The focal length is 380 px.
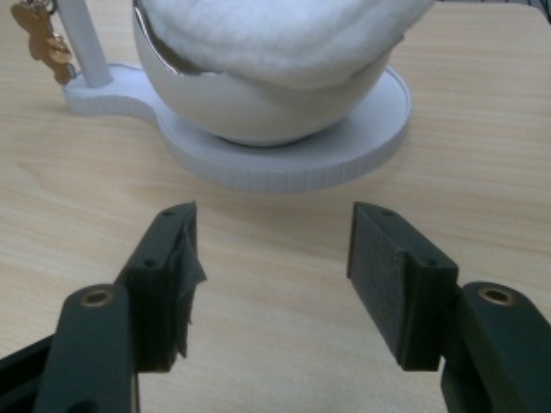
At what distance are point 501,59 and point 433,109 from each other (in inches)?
3.57

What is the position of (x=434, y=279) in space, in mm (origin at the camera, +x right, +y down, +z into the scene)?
(29, 14, 72)

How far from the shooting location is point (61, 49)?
24.9 cm

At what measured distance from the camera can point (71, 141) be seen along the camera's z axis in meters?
0.25

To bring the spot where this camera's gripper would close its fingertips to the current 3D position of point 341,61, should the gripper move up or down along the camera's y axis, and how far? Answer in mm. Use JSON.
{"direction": "up", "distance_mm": 58}

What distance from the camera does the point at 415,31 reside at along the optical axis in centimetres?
33.5

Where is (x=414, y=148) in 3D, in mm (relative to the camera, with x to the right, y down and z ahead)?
(81, -34, 229)

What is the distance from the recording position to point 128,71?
0.946 feet

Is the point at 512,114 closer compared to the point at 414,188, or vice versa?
the point at 414,188

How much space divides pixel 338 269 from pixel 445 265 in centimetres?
10.3

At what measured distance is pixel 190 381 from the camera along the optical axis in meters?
0.14

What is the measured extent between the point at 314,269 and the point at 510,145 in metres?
0.14

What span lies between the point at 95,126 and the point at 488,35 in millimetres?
321

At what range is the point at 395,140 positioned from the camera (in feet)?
0.73

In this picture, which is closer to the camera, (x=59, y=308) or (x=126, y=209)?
(x=59, y=308)

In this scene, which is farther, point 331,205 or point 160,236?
point 331,205

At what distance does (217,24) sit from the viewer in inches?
5.74

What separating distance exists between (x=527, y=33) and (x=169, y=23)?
1.000 feet

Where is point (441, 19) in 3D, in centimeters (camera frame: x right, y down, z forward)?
(14.7, -16.6, 34.6)

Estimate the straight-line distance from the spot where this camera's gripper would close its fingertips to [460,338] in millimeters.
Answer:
57

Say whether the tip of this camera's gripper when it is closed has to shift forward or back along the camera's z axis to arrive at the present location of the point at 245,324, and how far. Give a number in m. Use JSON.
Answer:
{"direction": "forward", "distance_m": 0.044}

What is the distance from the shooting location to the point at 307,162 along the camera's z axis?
20.3 centimetres

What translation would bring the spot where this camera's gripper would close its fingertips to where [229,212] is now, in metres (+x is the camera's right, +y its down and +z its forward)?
(-0.023, -0.003, 0.087)

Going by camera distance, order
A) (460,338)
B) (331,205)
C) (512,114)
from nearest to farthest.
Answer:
(460,338) < (331,205) < (512,114)

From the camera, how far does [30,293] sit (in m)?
0.17

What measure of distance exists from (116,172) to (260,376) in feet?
0.49

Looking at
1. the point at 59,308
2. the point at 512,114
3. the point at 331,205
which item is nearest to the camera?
the point at 59,308
